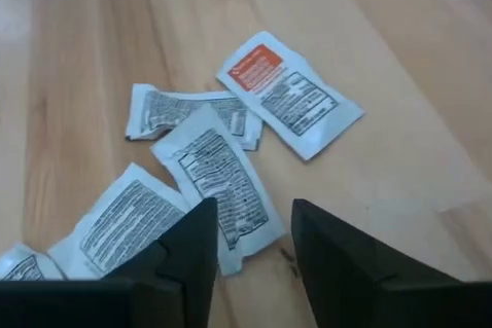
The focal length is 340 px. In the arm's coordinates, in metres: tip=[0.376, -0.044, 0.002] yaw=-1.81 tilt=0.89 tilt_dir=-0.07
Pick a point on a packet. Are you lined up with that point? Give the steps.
Packet: at (215, 178)
Going straight down, the gripper lands at: (260, 222)
Gap right in the image: about -0.016 m
Gap up in the image: about 0.019 m
Image right, in the arm's axes = (cos(yaw), sin(yaw)) = (cos(-1.81), sin(-1.81)) = (-0.237, -0.972)
Image up, in the arm's axes = (-sin(yaw), cos(yaw)) = (0.972, -0.237)
Move = gap right * image right + gap up * image up = -0.016 * (-0.237, -0.972) + 0.019 * (0.972, -0.237) = (0.022, 0.011) m
Goal = tip + move = (0.376, -0.044) + (0.022, 0.011) = (0.398, -0.033) m
Distance to move = sqrt(0.022^2 + 0.011^2) = 0.025 m
Lined up (within 0.02 m)? 0.025 >= 0.02, so no
